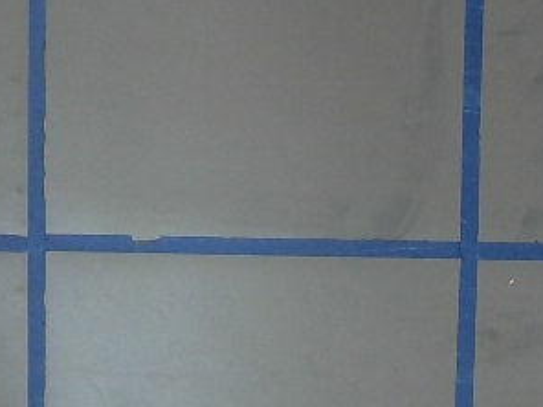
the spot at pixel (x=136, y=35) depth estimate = 0.48 metres
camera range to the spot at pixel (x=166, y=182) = 0.49 metres
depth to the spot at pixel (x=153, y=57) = 0.48 metres
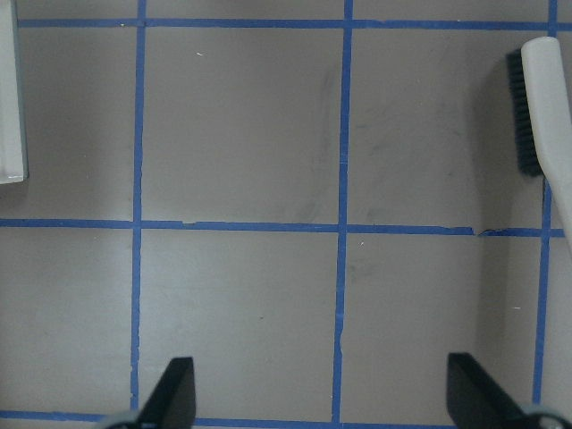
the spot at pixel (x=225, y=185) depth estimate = 0.49 metres
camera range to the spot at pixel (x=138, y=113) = 0.49 metres
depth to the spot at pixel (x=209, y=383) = 0.50 metres
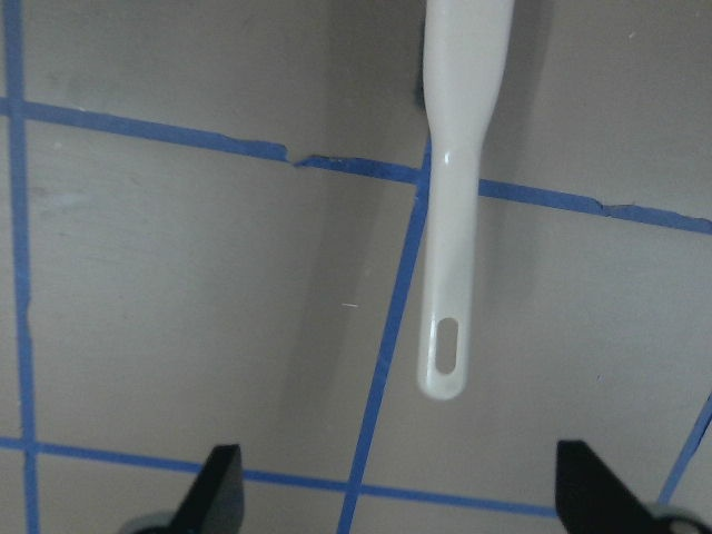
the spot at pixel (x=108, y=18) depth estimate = 0.27 metres
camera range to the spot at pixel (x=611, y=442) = 0.38 metres
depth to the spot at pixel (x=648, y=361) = 0.35 metres
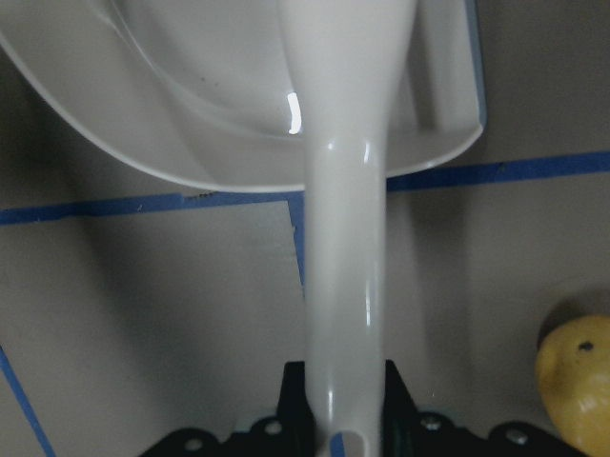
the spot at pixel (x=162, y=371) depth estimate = 0.29 metres
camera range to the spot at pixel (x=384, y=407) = 0.13 metres
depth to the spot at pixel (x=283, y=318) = 0.26 metres
